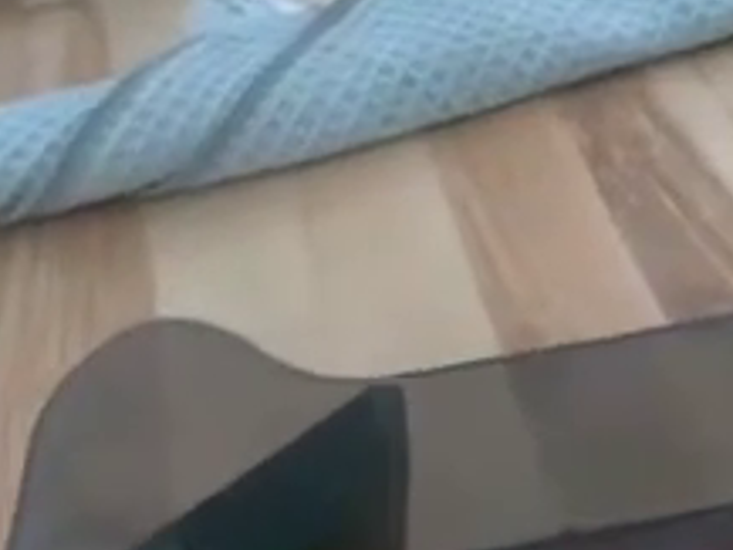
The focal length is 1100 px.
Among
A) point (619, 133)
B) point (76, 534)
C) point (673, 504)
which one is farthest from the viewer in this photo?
point (619, 133)

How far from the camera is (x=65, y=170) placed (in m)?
0.342

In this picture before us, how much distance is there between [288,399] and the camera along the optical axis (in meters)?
0.203

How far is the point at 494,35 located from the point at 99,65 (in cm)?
15.2

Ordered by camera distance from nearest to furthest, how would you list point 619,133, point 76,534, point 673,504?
1. point 76,534
2. point 673,504
3. point 619,133

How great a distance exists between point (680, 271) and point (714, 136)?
59 mm

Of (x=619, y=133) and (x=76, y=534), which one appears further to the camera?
(x=619, y=133)

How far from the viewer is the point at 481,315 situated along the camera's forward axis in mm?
291

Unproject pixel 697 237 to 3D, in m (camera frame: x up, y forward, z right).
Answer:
(0.010, 0.294, 0.092)

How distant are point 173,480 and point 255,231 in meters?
0.144

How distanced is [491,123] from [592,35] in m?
0.044

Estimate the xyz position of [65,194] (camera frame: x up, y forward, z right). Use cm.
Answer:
(2.5, 34.5, -8.8)

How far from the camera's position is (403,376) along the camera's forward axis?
0.280m

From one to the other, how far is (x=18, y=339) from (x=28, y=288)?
0.020m

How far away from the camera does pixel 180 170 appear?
343mm

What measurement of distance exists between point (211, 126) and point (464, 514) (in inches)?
6.04

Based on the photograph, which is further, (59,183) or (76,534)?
(59,183)

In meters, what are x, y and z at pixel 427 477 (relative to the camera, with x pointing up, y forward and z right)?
(-0.046, 0.252, 0.015)

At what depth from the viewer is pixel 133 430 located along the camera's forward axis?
0.626 ft

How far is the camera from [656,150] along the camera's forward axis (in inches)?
12.74

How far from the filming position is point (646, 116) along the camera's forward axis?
33.5 cm

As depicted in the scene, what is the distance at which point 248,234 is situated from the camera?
1.092 feet
